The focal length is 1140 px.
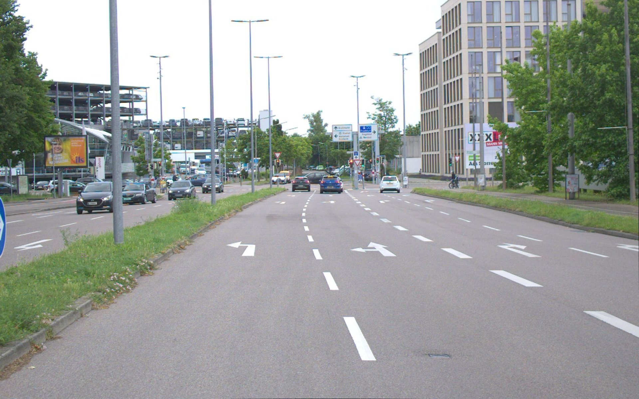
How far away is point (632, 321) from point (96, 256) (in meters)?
8.95

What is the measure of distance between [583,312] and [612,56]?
135 feet

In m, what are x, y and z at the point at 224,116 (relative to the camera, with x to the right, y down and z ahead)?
(-4.07, -3.41, 49.68)

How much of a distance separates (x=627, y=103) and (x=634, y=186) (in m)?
3.81

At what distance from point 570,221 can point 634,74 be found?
15.9 m

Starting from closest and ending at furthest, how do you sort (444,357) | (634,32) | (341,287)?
(444,357) → (341,287) → (634,32)

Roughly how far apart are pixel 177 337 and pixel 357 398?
3256mm

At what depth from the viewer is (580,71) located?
186 feet

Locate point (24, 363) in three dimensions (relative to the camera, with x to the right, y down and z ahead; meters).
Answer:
(-2.31, 1.32, 8.97)

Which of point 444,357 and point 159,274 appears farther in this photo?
point 159,274

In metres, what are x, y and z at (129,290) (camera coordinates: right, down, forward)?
(-2.43, 1.22, 14.72)

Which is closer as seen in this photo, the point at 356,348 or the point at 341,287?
the point at 356,348

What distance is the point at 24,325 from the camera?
956cm

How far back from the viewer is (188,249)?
23.4 metres

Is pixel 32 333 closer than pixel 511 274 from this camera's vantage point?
Yes

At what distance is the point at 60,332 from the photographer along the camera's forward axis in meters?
10.5

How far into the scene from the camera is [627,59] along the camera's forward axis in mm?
51369

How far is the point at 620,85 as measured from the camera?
167ft

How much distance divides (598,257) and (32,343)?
49.5 ft

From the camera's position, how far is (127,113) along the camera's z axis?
874 inches

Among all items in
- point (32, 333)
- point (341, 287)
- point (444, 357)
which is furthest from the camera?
point (341, 287)

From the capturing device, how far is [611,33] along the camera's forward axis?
174 feet

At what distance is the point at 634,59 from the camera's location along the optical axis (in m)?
51.4
